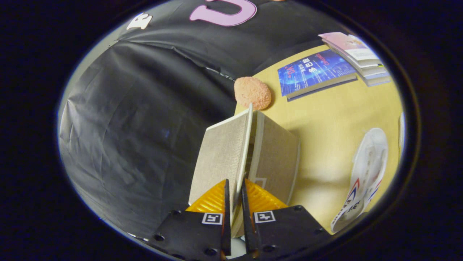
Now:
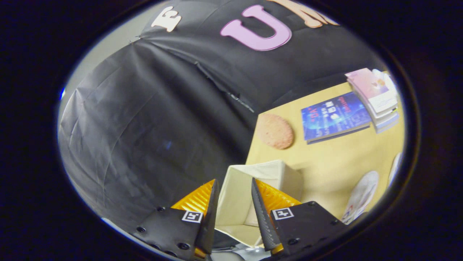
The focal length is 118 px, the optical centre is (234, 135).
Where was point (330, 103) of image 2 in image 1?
[307, 60]
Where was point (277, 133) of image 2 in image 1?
[253, 93]
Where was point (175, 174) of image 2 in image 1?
[163, 152]
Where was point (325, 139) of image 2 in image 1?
[307, 93]
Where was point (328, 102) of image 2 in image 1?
[304, 59]
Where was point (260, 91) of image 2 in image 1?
[238, 61]
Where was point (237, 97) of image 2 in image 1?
[217, 70]
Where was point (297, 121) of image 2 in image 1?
[276, 82]
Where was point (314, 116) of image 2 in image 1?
[290, 73]
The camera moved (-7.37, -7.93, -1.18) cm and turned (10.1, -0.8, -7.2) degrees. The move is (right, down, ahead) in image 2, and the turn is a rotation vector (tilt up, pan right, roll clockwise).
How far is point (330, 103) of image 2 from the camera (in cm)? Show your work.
In image 1: (307, 60)
Lens distortion: too large to triangulate
Depth by eye ≈ 32.7 cm
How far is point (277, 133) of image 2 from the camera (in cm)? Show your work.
In image 1: (253, 93)
Lens distortion: too large to triangulate
Depth by eye ≈ 41.2 cm
